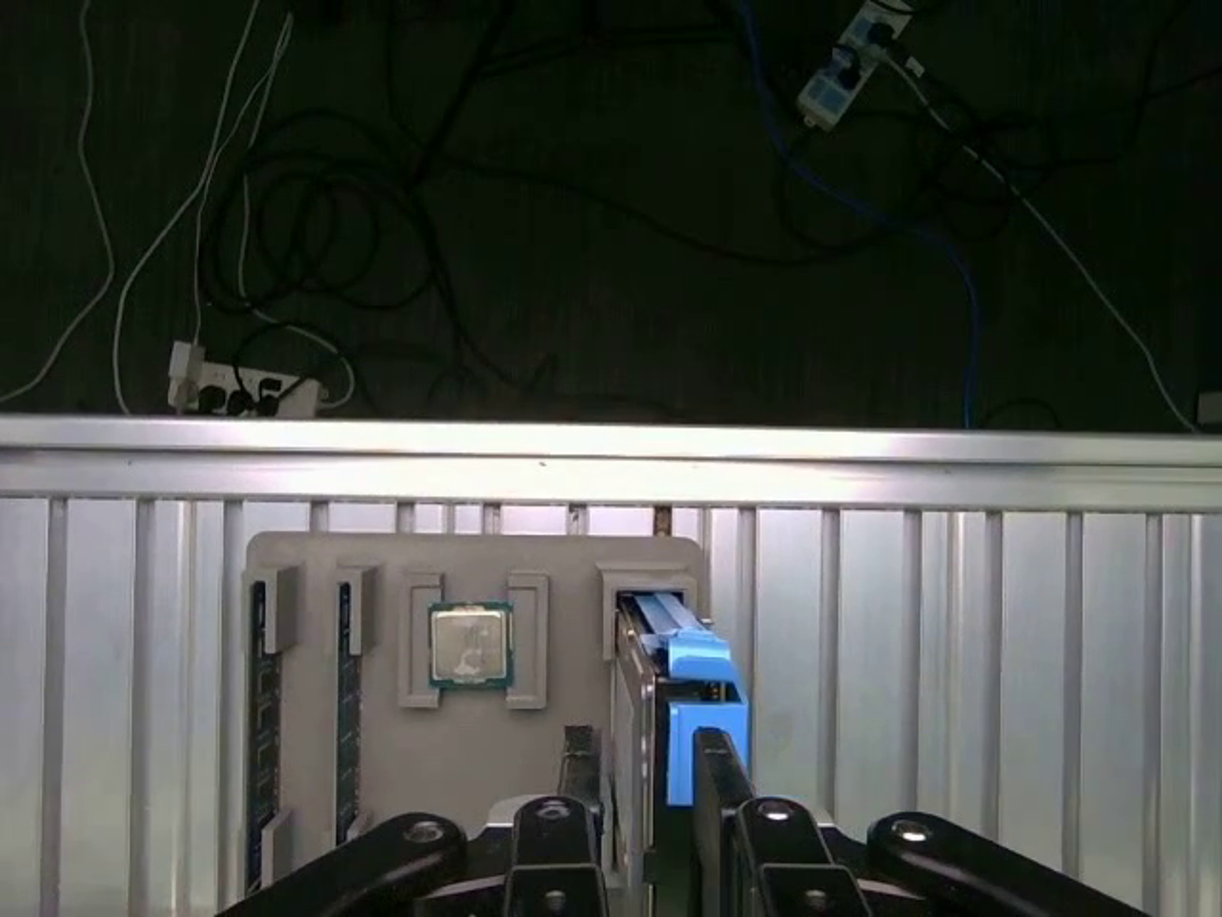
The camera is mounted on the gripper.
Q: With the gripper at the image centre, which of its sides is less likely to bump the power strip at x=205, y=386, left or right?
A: right
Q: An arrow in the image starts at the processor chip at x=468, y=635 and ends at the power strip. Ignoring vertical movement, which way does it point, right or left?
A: left
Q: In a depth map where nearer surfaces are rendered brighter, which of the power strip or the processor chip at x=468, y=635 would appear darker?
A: the power strip
